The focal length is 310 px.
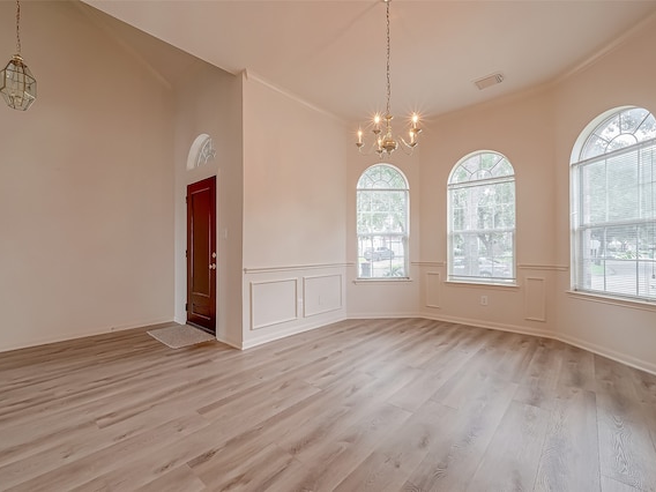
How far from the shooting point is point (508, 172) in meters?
4.52

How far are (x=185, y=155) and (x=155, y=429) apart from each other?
3892 millimetres

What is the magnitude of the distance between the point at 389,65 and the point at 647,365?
3995mm

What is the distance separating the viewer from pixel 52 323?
12.6ft

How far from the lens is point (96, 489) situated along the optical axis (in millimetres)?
1521

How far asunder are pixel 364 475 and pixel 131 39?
5.82m

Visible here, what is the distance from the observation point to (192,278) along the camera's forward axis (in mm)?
4584

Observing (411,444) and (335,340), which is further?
(335,340)

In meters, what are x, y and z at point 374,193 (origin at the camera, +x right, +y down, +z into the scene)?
(0.78, -0.88, 5.29)

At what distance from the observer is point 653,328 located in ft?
10.00

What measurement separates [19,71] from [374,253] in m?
4.52

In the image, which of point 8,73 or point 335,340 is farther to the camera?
point 335,340

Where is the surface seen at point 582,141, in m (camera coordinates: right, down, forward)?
(2.98, -1.23, 3.78)

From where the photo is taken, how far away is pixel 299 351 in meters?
3.54

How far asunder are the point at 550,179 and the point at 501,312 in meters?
1.88

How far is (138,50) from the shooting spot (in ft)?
14.9

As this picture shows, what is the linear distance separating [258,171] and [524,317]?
13.2ft

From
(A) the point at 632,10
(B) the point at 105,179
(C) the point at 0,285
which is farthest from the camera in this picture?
(B) the point at 105,179

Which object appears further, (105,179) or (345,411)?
(105,179)

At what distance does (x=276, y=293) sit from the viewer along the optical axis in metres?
4.05

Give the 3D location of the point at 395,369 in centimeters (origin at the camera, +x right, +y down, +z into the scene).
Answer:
(65, 120, 307)

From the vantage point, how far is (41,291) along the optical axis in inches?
148

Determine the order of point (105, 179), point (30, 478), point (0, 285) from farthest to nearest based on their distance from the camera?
point (105, 179)
point (0, 285)
point (30, 478)
